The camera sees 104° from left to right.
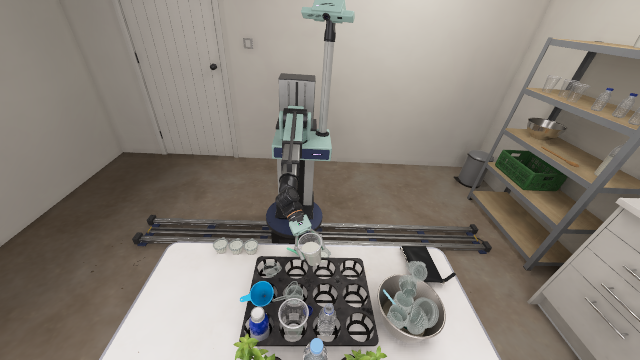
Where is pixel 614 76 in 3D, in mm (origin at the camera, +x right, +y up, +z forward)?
(2064, 725, 1757)

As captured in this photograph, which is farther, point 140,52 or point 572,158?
point 140,52

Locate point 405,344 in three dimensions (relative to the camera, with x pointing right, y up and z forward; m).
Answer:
(0.273, -0.525, 0.800)

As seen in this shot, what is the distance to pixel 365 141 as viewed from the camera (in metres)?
2.988

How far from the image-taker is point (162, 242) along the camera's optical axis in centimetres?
190.9

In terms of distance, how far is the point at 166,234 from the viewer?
6.549 ft

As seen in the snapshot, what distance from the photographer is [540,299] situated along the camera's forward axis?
1.676 meters

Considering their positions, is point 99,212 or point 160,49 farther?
point 160,49

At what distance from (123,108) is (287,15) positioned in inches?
78.58

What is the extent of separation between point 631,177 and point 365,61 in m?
2.130

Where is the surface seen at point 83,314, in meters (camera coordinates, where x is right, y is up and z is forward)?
(-1.381, -0.785, 1.465)

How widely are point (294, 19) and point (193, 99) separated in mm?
1318

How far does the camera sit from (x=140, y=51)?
7.836 feet

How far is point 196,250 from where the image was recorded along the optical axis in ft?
3.426

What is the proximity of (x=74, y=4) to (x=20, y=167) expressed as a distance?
145.5 centimetres

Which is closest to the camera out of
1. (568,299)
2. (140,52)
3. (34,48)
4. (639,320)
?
(639,320)

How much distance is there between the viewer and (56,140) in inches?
85.75

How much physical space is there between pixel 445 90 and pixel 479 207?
4.176 feet

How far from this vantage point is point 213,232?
6.599 ft

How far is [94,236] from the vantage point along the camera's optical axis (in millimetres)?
1933

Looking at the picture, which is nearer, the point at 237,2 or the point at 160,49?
the point at 237,2

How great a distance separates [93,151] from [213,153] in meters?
1.129

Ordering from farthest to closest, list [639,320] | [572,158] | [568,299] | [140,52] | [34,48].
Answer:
1. [140,52]
2. [34,48]
3. [572,158]
4. [568,299]
5. [639,320]
